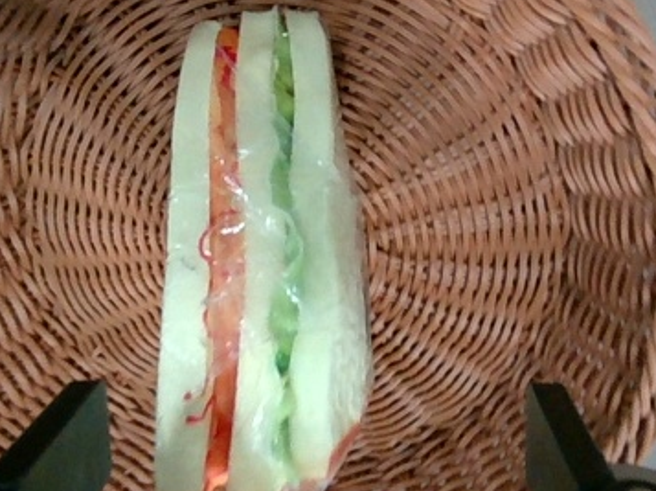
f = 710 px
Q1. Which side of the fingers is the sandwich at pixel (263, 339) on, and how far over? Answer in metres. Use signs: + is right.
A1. -0.018

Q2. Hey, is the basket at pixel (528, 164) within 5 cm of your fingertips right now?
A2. No.

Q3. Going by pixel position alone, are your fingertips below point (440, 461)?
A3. No.

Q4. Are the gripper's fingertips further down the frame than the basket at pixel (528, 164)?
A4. Yes.

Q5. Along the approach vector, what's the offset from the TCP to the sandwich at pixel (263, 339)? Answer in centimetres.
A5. 2.8

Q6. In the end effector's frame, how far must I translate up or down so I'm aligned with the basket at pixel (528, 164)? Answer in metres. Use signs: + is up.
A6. 0.035

